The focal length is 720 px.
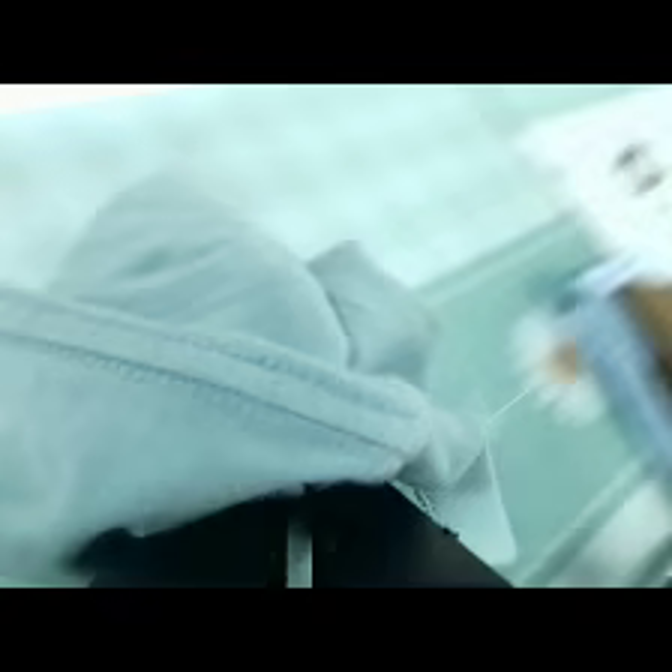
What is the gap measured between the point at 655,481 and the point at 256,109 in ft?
1.499

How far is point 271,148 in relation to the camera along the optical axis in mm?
550

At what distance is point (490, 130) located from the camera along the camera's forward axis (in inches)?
26.18

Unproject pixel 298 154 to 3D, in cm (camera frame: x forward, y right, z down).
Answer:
(56.0, -1.2, -15.0)

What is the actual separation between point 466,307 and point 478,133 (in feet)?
0.597

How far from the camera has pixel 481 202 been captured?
62.8cm

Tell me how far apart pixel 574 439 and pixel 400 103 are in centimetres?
32.4

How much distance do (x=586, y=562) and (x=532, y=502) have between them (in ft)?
0.208

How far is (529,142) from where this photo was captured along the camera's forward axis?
2.247 ft

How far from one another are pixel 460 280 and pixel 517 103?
22.3 centimetres

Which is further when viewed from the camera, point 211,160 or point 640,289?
point 640,289

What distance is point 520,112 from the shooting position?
0.693m

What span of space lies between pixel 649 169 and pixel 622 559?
1.367 ft

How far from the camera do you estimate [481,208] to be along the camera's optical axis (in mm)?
626

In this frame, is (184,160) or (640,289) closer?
(184,160)

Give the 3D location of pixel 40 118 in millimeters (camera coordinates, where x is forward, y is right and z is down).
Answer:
(480, -182, -153)

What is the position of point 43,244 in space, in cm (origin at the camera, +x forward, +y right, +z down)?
(44.6, -16.7, -6.4)

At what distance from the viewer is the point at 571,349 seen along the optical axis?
623 mm

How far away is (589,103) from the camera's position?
2.453 feet

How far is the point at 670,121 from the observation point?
0.804 metres
